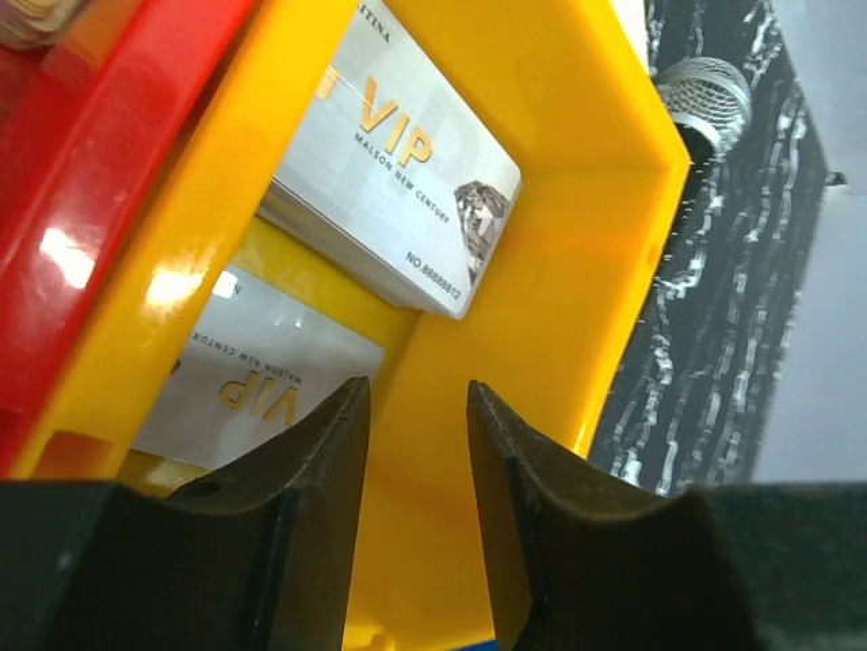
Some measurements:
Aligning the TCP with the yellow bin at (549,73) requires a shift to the right.
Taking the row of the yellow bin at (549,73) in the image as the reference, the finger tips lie below it.
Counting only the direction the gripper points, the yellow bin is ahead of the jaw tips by 6.1cm.
